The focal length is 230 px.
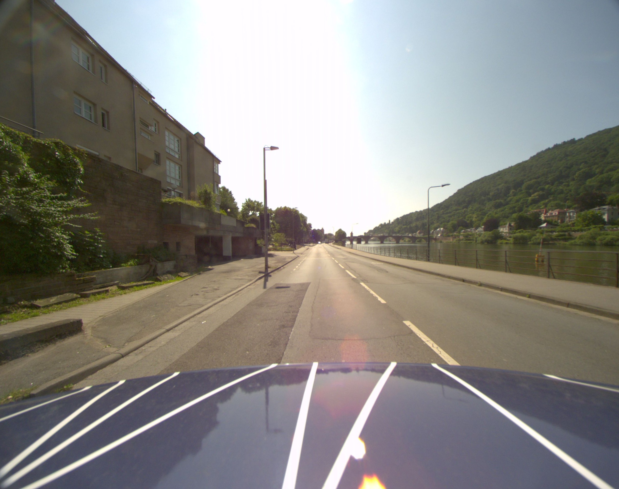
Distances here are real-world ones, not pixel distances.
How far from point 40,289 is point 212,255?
22598mm

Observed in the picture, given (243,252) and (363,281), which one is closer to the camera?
(363,281)

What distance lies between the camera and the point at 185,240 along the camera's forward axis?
50.3 feet

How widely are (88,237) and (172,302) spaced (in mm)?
4835

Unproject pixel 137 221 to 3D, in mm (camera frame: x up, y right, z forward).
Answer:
(1093, -8260, 11373)

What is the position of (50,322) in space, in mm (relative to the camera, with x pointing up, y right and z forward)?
(-1738, -5744, 5274)

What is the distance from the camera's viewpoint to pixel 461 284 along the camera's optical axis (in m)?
10.0

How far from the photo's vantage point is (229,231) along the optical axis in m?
23.1

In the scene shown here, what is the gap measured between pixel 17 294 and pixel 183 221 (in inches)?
301

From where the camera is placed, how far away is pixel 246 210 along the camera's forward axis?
3581 centimetres

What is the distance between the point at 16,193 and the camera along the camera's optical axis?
6410mm

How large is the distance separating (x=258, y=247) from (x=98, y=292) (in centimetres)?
2713

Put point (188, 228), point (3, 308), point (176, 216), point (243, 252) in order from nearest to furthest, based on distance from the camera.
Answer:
point (3, 308)
point (176, 216)
point (188, 228)
point (243, 252)

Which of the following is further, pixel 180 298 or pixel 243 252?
pixel 243 252

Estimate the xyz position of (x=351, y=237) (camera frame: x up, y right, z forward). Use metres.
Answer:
(1.85, 11.01, 60.53)

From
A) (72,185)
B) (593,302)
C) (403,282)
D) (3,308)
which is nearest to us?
(3,308)

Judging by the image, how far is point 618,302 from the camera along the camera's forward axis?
615cm

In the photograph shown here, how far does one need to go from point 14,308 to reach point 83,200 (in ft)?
15.2

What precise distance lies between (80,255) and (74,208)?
1.98m

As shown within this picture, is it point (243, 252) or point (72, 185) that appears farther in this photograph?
point (243, 252)

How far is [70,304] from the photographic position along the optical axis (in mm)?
6448

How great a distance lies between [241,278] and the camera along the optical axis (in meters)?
12.1

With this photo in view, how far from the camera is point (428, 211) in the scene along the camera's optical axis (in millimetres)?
19803
